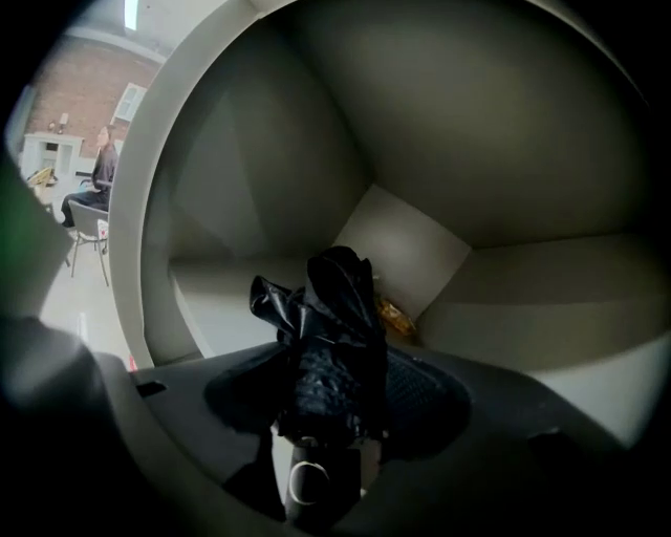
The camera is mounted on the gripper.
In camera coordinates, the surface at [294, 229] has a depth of 24.4 centimetres.
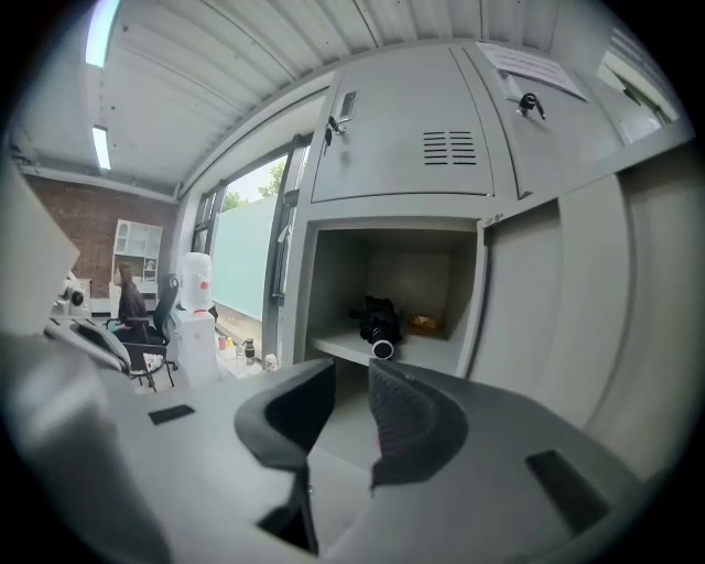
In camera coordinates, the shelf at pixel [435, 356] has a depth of 27.1 centimetres.
